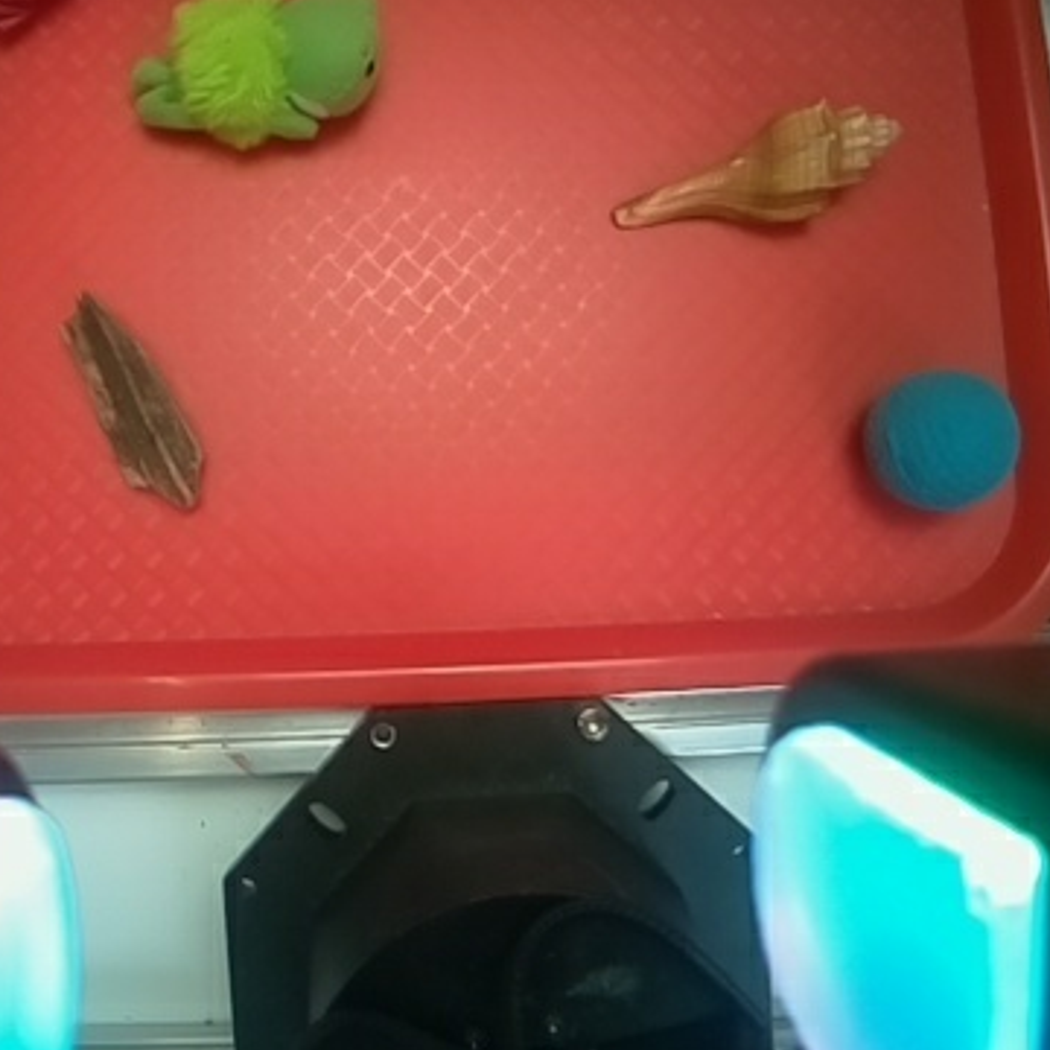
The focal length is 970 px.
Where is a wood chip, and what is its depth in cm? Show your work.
Position in the image: (135, 403)
Edge pixels: (80, 295), (187, 509)
Size in pixels = √((187 − 80)² + (509 − 295)²) = 239 px
Physical size ≈ 7.1 cm
Depth = focal length × physical size ÷ size in pixels = 970 × 7.1 ÷ 239 = 28.8 cm
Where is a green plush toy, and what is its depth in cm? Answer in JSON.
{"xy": [261, 62], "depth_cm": 25.8}
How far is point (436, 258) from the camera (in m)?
0.288
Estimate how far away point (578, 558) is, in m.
0.283
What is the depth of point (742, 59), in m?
0.293
